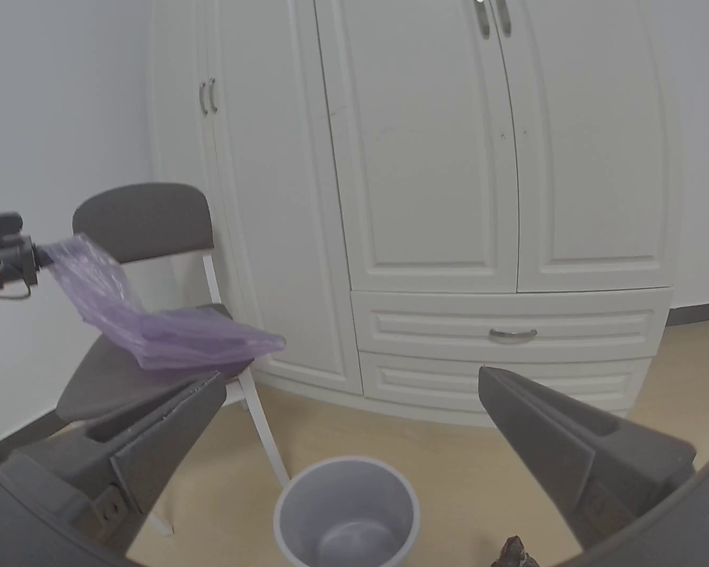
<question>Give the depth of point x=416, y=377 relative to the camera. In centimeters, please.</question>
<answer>75.1 cm</answer>
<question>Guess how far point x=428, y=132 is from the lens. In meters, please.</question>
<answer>0.506 m</answer>
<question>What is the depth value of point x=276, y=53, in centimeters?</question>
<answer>53.7 cm</answer>
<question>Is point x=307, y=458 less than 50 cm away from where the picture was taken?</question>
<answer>no</answer>
